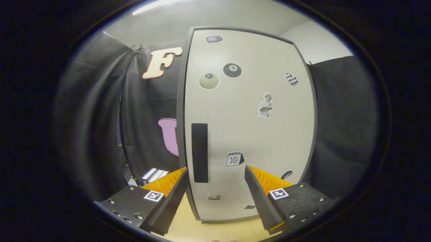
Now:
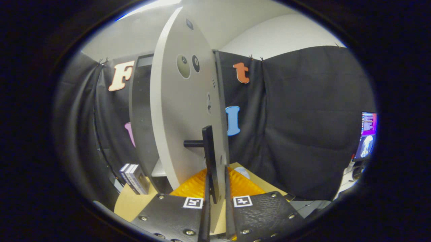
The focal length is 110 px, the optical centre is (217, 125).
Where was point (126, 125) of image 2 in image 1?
[159, 122]
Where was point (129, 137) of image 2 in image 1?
[161, 135]
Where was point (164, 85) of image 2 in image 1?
moved
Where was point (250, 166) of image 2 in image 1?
hidden
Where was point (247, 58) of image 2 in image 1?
hidden
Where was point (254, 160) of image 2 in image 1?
hidden
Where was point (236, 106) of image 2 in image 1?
hidden
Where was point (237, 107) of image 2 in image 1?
hidden
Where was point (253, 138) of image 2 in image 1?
hidden
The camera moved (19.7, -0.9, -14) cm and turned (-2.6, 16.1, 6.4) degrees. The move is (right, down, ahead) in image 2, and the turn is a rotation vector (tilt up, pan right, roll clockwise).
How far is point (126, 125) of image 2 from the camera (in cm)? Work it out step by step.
In image 1: (159, 122)
Lens distortion: too large to triangulate
Depth ≈ 66.4 cm
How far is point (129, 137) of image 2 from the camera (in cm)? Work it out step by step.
In image 1: (161, 135)
Lens distortion: too large to triangulate
Depth ≈ 67.9 cm
